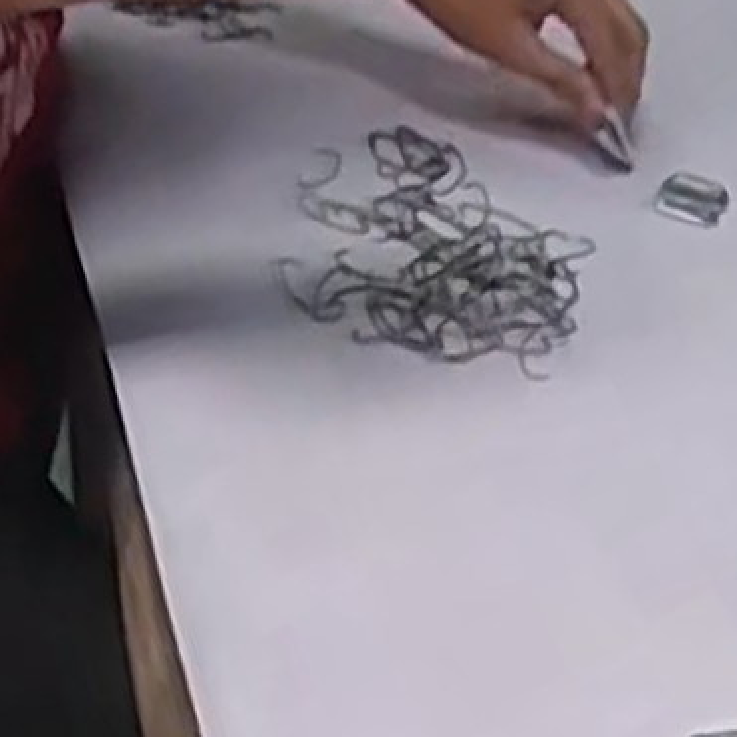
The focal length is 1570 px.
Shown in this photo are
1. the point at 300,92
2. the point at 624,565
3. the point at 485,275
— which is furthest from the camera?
the point at 300,92

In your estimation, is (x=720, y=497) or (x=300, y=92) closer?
(x=720, y=497)

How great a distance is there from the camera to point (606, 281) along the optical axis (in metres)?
0.671

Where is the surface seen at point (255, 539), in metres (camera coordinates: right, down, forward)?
(-0.038, 0.058, 0.536)

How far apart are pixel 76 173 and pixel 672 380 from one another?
0.878 feet

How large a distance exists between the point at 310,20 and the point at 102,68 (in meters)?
0.111

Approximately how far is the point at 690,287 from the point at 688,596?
0.176 metres

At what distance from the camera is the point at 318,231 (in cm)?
67.9

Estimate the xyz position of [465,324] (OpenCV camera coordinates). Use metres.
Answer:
(0.040, -0.018, 0.639)

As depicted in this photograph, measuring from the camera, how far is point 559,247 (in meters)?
0.681

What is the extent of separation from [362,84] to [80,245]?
0.182 meters

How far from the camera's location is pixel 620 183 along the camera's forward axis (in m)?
0.722

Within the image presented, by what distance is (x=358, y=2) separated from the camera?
30.69 inches

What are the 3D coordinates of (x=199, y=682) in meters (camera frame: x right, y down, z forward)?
(-0.053, 0.098, 0.497)

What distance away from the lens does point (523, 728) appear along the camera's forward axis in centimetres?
49.9

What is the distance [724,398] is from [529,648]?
0.152 meters

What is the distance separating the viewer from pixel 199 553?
52.9 centimetres

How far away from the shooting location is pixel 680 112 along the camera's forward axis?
761mm

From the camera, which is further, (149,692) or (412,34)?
(412,34)

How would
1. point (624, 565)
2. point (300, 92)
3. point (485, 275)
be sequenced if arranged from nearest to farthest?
point (624, 565), point (485, 275), point (300, 92)

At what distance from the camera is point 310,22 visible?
2.608 ft

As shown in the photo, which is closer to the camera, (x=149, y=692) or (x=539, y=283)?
(x=149, y=692)

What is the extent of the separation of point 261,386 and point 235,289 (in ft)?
0.189
